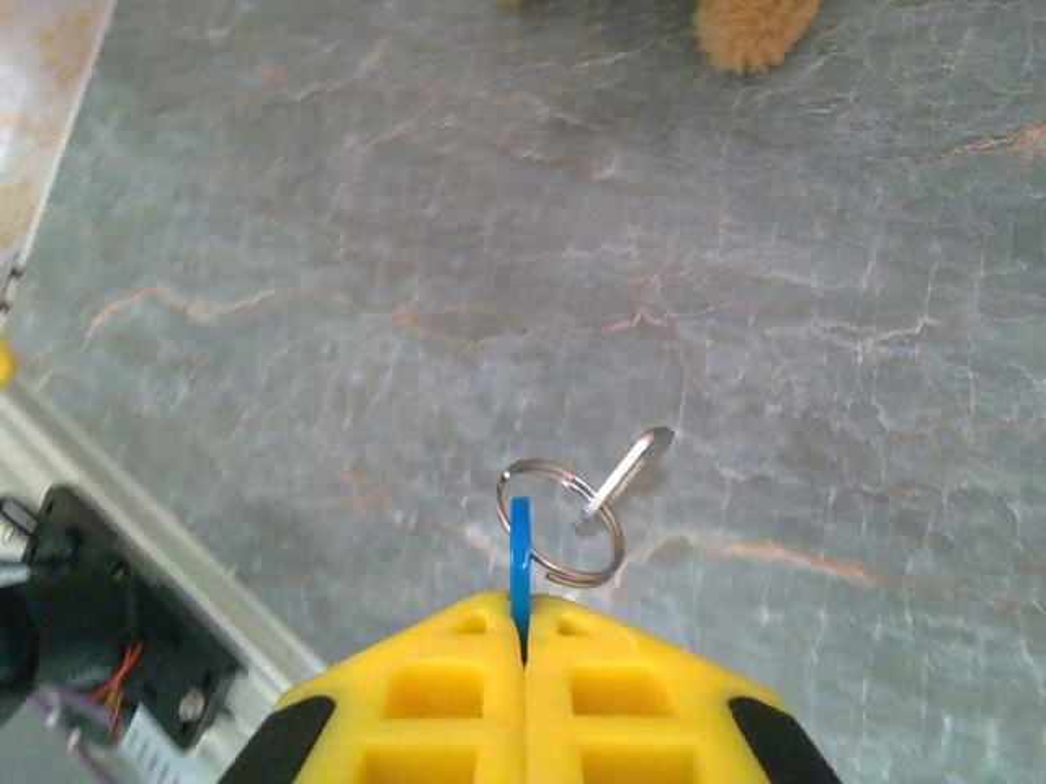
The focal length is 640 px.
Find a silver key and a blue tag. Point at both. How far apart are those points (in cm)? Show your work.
Silver key: at (656, 441), depth ~ 27.2 cm
Blue tag: at (517, 619), depth ~ 8.2 cm
Gap across the image ~ 5.6 cm
Depth gap = 27.2 - 8.2 = 19.0 cm
Straight-line distance = sqrt(gap across the image**2 + depth gap**2) = sqrt(5.6**2 + 19.0**2) = 19.8 cm
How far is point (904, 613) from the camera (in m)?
0.232
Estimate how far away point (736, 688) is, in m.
0.066
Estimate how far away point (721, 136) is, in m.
0.265
